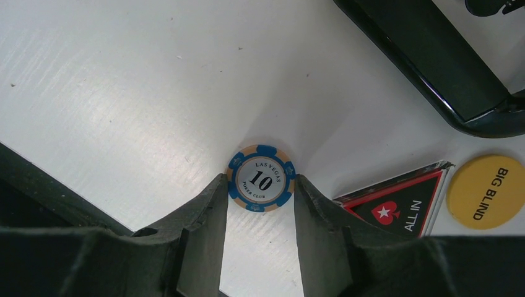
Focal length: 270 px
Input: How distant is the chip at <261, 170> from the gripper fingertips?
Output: 0.5 centimeters
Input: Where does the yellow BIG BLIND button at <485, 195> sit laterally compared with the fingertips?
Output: 13.4 centimeters to the right
